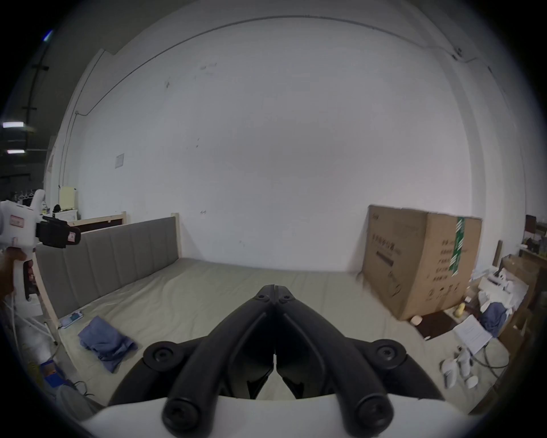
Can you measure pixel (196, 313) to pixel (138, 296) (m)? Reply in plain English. About 0.373m apart.
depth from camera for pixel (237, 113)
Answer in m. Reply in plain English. Approximately 1.097m.
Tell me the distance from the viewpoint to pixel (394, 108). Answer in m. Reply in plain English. 0.884m, roughly.
